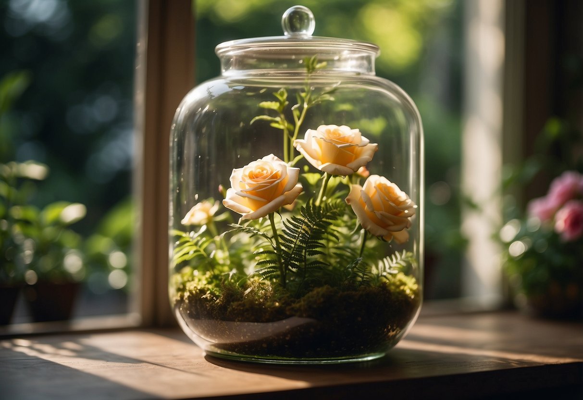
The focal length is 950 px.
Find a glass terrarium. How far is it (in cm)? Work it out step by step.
Pixel: (295, 204)
Opposite edges: (295, 361), (298, 6)
Size in pixels = sqrt((298 - 295)^2 + (361 - 6)^2) = 355 px
Actual size: about 31.8 cm
Distance from the camera = focal length * actual size / size in pixels = 950 * 31.8 / 355 = 85.1 cm
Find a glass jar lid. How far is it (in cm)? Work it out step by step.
Pixel: (294, 40)
Opposite edges: (215, 48), (377, 46)
Size in pixels = sqrt((377 - 215)^2 + (48 - 46)^2) = 162 px
Actual size: about 14.7 cm
Distance from the camera = focal length * actual size / size in pixels = 950 * 14.7 / 162 = 86.2 cm
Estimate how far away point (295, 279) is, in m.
0.810
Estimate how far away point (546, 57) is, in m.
1.271
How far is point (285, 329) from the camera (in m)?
0.803
